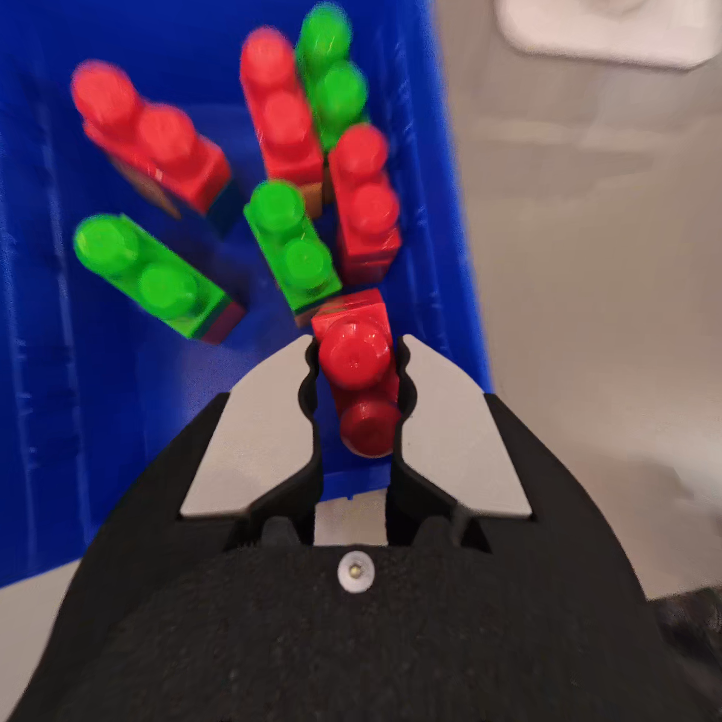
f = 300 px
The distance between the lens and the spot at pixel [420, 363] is 10.6 cm.
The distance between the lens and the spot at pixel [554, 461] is 7.2 cm.
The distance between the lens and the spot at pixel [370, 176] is 16.4 cm.
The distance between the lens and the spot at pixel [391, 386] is 13.3 cm.
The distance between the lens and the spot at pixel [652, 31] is 28.5 cm.
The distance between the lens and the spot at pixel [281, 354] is 11.1 cm.
